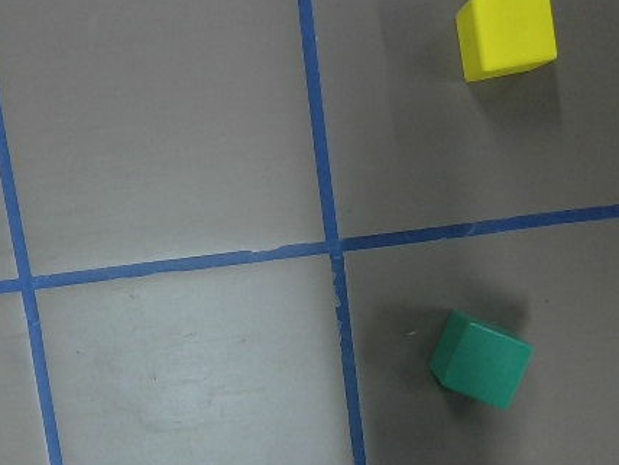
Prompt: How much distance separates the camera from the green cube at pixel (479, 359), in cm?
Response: 46.3

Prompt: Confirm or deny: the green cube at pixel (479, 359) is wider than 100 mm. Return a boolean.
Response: false

